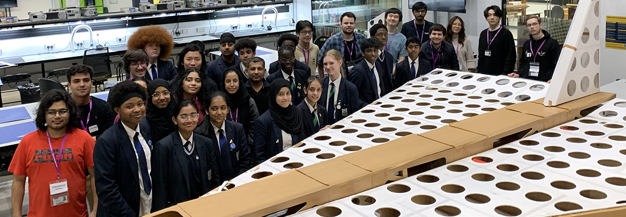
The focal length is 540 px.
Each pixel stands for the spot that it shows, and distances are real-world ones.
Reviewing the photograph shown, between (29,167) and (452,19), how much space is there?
4276 mm

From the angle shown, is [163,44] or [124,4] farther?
[124,4]

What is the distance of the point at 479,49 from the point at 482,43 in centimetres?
10

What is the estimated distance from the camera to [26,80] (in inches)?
390

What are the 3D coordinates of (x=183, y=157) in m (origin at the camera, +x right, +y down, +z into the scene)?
(-0.72, 0.27, 3.01)

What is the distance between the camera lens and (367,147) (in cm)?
263

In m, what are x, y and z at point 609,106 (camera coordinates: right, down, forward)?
(1.66, -0.01, 3.00)

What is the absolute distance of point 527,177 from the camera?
2.15 m

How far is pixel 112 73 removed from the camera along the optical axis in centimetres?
1054

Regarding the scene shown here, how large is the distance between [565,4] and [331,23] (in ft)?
16.7

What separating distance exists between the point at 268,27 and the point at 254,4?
2.13ft

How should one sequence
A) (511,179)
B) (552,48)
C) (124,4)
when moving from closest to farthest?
(511,179)
(552,48)
(124,4)

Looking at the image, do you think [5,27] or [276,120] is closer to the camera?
[276,120]

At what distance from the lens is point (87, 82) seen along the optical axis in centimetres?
375

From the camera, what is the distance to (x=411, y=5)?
8.64 metres

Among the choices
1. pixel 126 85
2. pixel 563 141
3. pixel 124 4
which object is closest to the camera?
pixel 563 141

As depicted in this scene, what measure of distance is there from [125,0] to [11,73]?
4.89 m

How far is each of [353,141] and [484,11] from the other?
3.87 metres

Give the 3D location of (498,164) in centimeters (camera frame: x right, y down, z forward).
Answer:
(79, 24, 228)

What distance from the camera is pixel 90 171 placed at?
3203 millimetres

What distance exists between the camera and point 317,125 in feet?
12.4

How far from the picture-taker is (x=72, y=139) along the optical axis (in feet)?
10.3

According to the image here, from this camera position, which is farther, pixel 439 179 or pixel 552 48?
pixel 552 48
